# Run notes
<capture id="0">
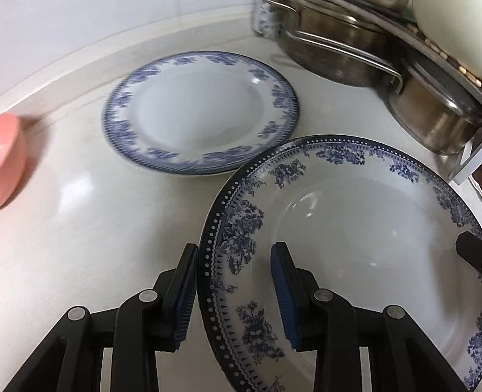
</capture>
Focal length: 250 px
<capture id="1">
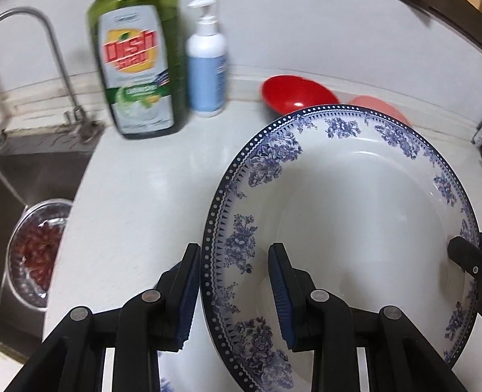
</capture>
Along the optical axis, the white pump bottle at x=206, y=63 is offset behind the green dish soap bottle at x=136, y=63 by 5.4 cm.
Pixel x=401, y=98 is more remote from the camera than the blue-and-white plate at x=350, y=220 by 22.7 cm.
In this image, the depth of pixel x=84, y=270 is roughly 21.2 cm.
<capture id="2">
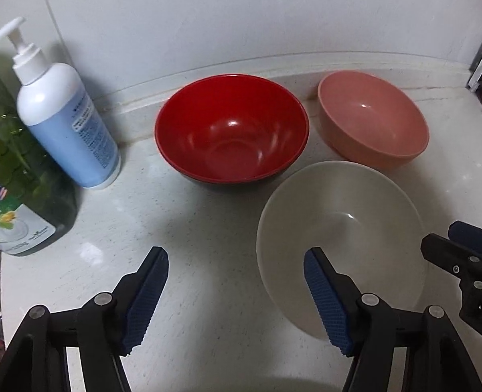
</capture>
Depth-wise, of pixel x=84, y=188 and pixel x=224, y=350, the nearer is pixel x=224, y=350.
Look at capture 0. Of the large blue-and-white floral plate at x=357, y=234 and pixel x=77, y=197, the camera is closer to the large blue-and-white floral plate at x=357, y=234.
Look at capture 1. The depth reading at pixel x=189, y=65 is 27.9 cm.
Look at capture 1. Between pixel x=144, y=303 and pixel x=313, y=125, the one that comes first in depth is pixel x=144, y=303.
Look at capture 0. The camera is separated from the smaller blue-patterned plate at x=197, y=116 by 23.9 cm.
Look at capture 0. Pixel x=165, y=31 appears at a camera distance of 26.6 cm.
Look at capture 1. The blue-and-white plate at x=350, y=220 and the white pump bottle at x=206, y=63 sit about 24.7 cm from each other.
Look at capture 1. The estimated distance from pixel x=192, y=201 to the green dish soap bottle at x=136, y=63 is 16.7 cm.
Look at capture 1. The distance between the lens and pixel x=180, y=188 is 28.0 cm.
